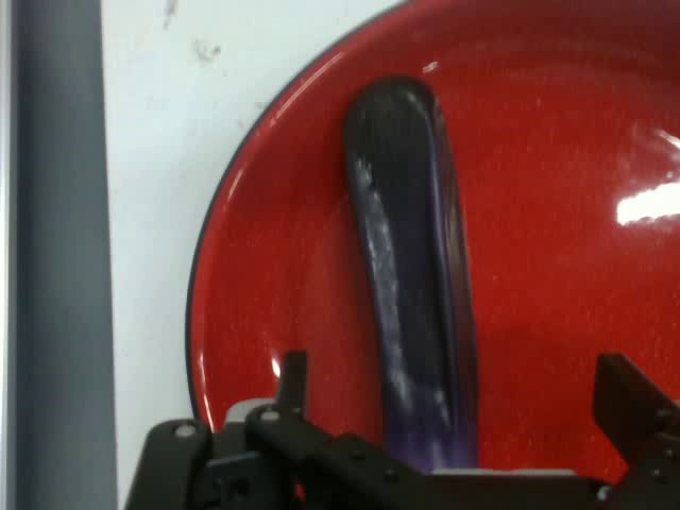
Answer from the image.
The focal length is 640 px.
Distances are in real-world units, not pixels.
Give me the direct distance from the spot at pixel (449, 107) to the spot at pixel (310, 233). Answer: 0.077 meters.
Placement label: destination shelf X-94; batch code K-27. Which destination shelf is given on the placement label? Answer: Shelf X-94
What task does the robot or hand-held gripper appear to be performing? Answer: The gripper appears to be picking up or placing a long, dark object.
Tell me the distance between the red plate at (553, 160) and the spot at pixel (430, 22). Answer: 0.071 meters.
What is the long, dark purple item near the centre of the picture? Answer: It appears to be an eggplant, possibly a toy one.
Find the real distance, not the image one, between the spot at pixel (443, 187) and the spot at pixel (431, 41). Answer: 0.066 meters.
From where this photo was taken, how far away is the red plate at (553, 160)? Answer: 0.251 meters.
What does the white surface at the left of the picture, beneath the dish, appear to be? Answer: It appears to be a tabletop or similar flat surface.
